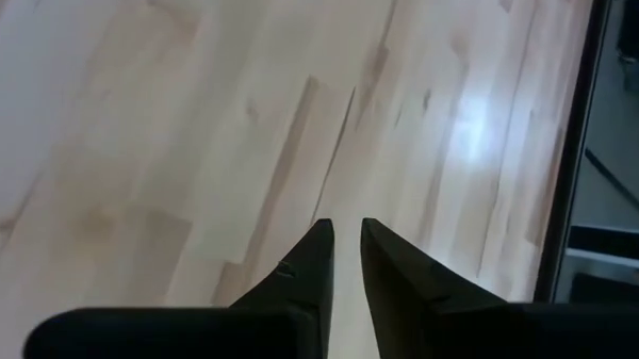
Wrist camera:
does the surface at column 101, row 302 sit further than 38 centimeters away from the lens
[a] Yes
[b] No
b
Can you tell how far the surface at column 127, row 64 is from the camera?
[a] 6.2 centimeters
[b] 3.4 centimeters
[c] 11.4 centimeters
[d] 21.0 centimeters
d
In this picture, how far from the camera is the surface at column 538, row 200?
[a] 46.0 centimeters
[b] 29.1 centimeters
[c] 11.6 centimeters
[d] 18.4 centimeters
a
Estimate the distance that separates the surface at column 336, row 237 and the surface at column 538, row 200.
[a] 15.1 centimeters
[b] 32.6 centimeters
b
